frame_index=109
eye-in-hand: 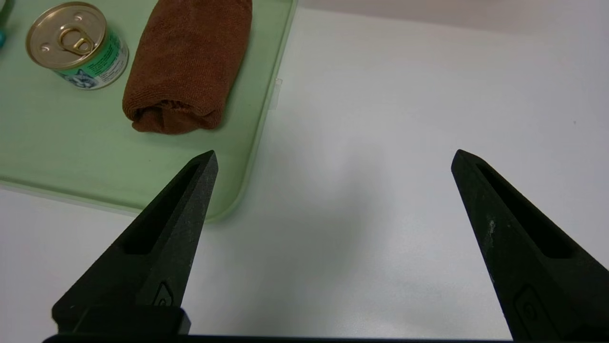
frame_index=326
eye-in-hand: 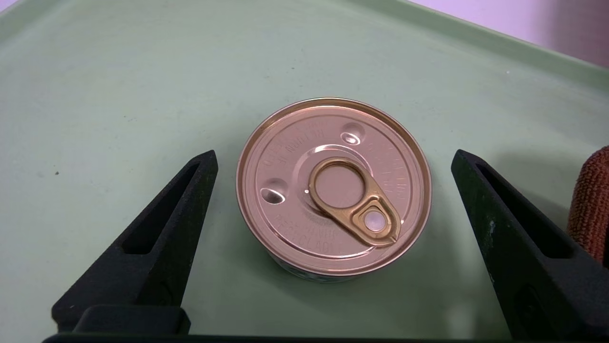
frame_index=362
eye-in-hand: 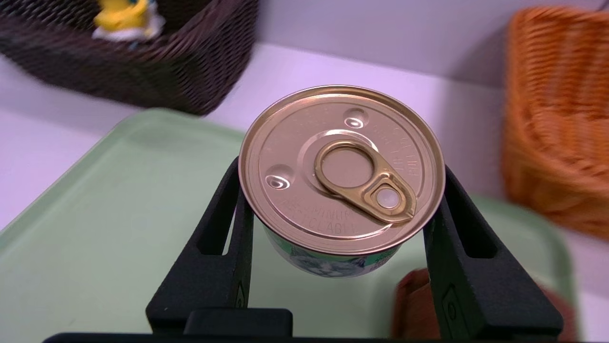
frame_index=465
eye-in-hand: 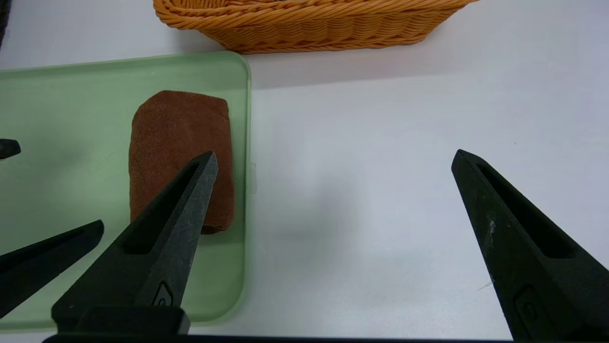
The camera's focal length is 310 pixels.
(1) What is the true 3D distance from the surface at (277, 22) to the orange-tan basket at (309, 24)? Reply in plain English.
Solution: It comes to 1.4 in.
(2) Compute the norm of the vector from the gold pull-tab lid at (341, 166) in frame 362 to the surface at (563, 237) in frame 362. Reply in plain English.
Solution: About 8.0 in.
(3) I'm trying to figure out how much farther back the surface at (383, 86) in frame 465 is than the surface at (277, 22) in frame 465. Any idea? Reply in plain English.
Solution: About 2.4 in.
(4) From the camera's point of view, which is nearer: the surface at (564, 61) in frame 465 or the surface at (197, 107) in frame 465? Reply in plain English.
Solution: The surface at (197, 107) in frame 465 is closer to the camera.
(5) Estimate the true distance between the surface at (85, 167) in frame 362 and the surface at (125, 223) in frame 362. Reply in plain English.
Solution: Approximately 3.0 in.
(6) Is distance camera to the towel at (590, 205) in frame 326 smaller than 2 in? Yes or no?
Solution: no
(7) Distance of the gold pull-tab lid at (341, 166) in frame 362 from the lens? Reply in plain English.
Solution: About 4.0 in from the camera.
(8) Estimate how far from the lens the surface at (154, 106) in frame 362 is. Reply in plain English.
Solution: It's about 12.1 in away.
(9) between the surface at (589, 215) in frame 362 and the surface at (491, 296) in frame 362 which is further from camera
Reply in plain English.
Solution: The surface at (589, 215) in frame 362 is farther.
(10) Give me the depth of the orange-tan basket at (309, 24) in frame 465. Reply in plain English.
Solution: Estimated at 11.0 in.
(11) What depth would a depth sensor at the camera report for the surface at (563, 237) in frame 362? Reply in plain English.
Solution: Roughly 8.3 in from the viewpoint.
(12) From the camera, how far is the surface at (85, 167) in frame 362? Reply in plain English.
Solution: Around 10.7 in.
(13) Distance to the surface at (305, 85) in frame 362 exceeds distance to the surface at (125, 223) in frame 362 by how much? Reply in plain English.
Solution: 4.1 in more distance.
